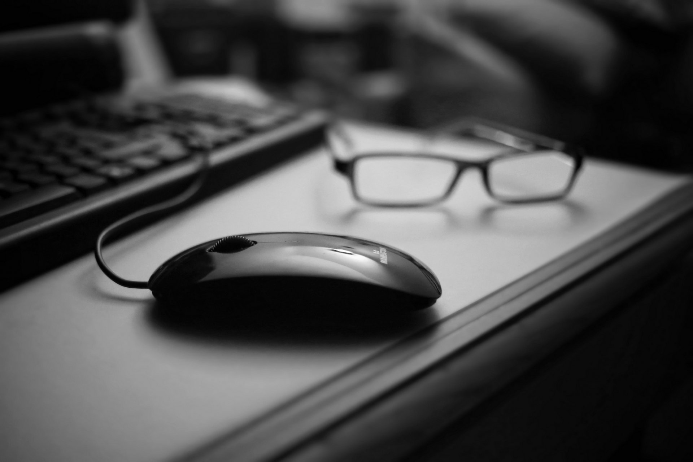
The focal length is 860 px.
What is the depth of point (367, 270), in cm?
30.3
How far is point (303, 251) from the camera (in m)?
0.31
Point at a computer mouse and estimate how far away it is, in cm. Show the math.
Position in the image: (296, 273)
Edges: (155, 271), (435, 275)
Size in the image = √((435 - 155)² + (275 - 271)²) = 280 px
True size ≈ 9.9 cm
Distance from the camera = focal length · true size / size in the image = 860 · 9.9 / 280 = 30.4 cm
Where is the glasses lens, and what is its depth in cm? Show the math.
Position in the image: (402, 179)
Edges: (354, 180), (454, 178)
Size in the image = √((454 - 354)² + (180 - 178)²) = 100 px
True size ≈ 5.2 cm
Distance from the camera = focal length · true size / size in the image = 860 · 5.2 / 100 = 44.7 cm
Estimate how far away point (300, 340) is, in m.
0.29
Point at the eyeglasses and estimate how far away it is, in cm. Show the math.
Position in the image: (441, 173)
Edges: (339, 171), (582, 162)
Size in the image = √((582 - 339)² + (171 - 162)²) = 243 px
True size ≈ 12.7 cm
Distance from the camera = focal length · true size / size in the image = 860 · 12.7 / 243 = 44.9 cm
